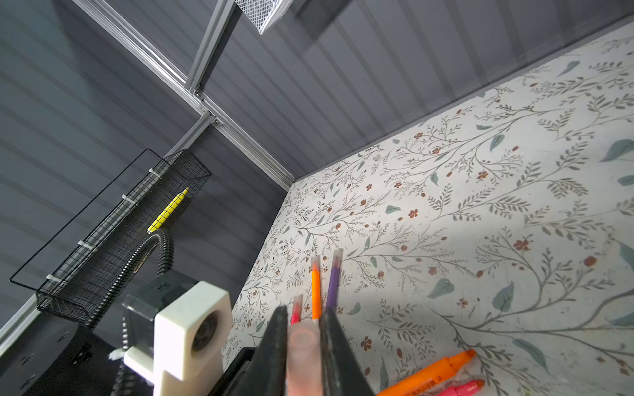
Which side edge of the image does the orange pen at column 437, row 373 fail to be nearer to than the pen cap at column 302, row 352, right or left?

left

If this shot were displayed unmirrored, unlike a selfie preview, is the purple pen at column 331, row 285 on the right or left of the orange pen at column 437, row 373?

left

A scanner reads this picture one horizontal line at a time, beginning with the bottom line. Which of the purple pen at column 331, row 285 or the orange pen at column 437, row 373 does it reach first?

the orange pen

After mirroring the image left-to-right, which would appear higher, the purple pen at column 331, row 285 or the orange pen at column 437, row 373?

the purple pen

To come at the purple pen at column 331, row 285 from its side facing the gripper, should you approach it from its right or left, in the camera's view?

left

